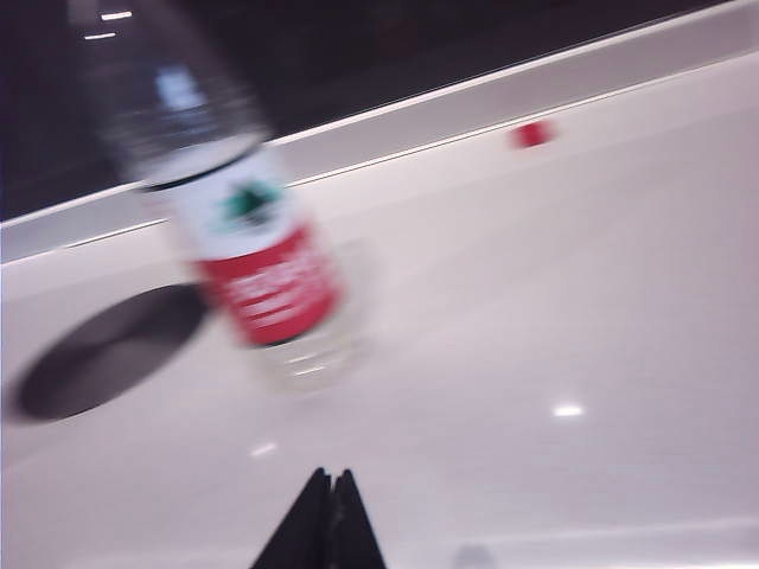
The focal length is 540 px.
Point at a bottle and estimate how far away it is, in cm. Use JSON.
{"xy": [185, 130], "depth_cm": 22.4}
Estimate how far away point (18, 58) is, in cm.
65.4
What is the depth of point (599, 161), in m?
0.442
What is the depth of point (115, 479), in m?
0.281
